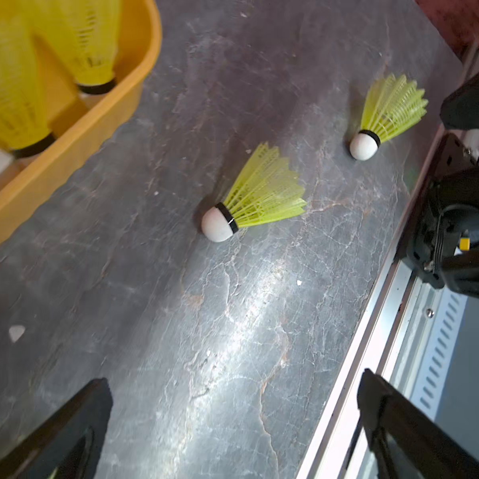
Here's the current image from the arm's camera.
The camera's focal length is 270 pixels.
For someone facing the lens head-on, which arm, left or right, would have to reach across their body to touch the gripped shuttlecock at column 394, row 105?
right

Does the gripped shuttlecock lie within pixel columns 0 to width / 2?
no

